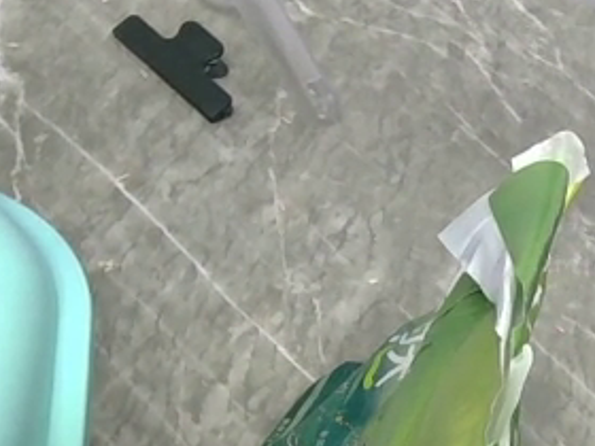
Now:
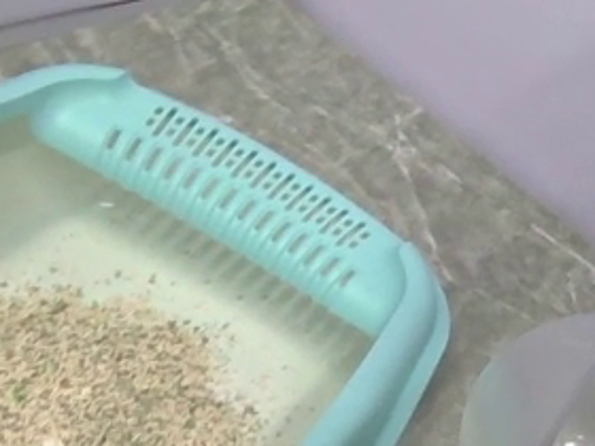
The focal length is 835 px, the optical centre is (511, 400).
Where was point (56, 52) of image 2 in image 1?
out of view
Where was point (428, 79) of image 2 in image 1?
out of view
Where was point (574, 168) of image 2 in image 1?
out of view
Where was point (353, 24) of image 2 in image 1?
out of view
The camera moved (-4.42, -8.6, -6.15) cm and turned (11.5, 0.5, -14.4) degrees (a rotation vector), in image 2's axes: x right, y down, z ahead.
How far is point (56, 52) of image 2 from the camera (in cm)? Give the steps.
In image 1: out of view, so can't triangulate
Estimated depth ~ 69.0 cm
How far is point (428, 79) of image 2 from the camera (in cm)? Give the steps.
In image 1: out of view, so can't triangulate
Estimated depth ~ 89.8 cm
